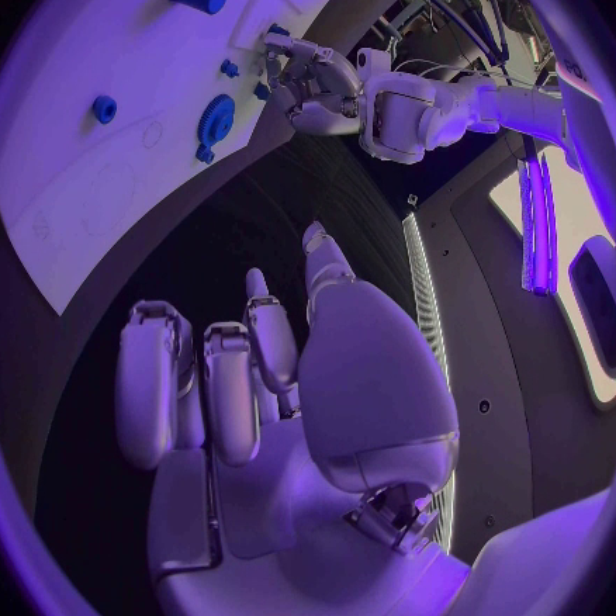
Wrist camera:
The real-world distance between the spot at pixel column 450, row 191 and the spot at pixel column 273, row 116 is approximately 3.12 m.
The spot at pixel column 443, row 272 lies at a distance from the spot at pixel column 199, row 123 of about 2.27 m.
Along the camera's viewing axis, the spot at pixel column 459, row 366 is 1.18 m out.
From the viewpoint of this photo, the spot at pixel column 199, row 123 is 0.16 m away.
